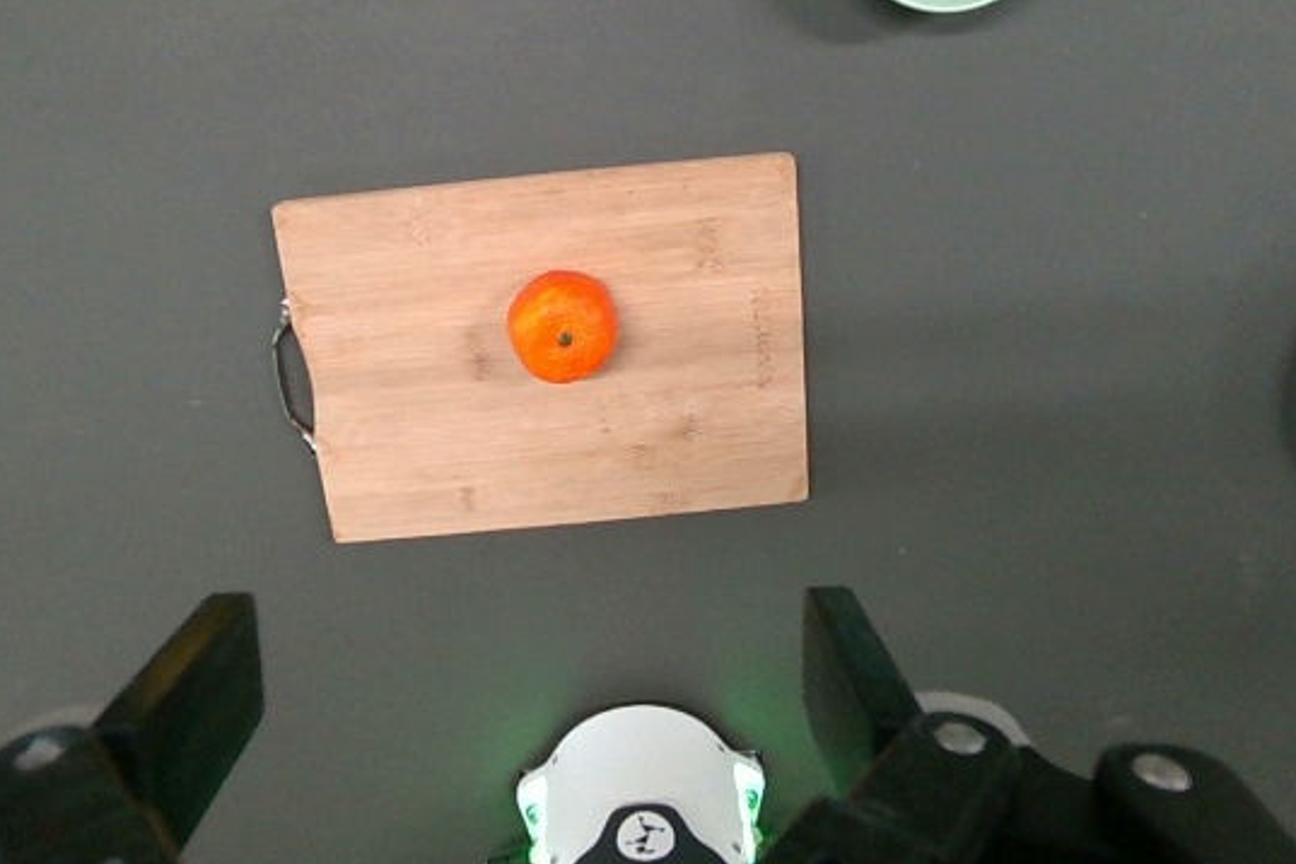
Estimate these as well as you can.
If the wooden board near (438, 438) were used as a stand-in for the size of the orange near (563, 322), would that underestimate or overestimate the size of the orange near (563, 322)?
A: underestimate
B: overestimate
B
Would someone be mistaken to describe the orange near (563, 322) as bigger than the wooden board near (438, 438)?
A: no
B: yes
B
